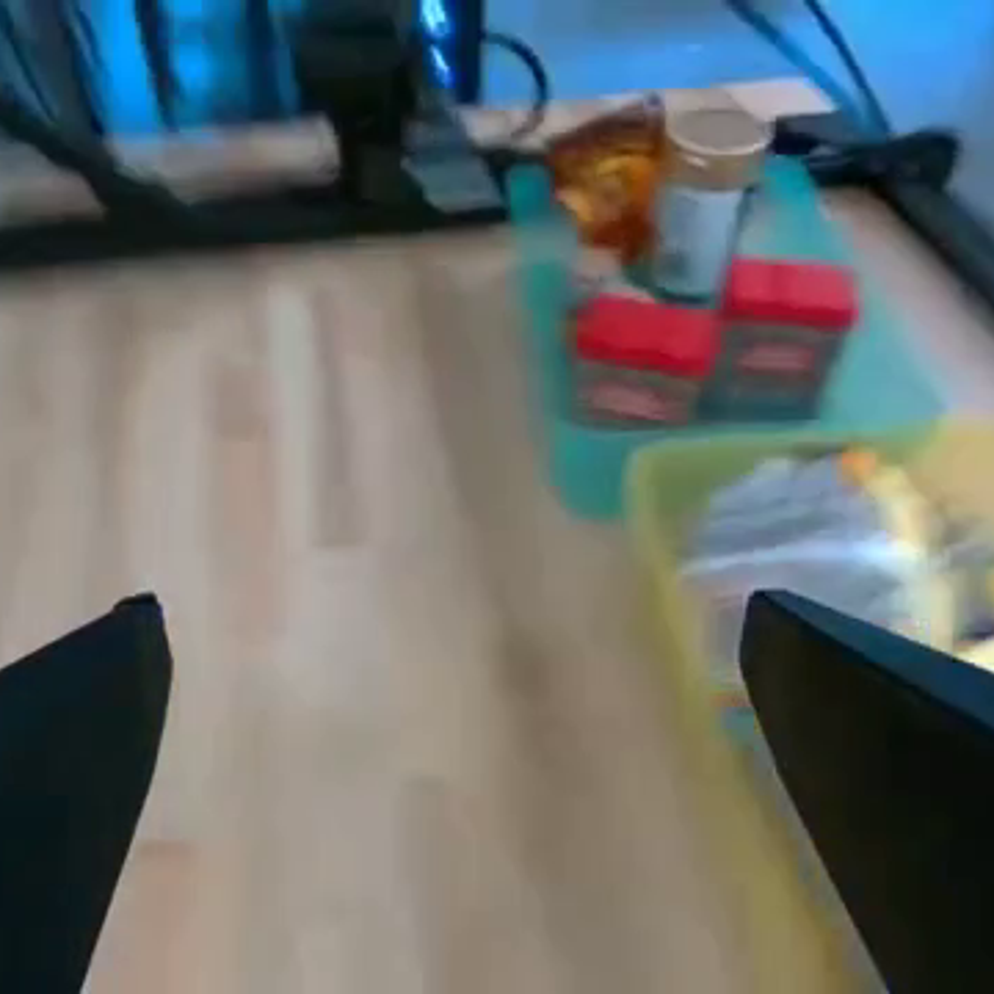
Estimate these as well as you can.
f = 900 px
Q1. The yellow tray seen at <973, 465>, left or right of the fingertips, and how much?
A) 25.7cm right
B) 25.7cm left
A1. A

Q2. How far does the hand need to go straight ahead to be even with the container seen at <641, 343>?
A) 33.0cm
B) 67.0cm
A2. A

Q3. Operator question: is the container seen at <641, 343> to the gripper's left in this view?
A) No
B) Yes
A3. A

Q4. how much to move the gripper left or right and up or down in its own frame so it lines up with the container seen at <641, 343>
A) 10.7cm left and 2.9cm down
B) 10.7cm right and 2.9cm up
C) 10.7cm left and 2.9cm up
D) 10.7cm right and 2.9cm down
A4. D

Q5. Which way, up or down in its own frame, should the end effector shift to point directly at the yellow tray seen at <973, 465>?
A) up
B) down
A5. B

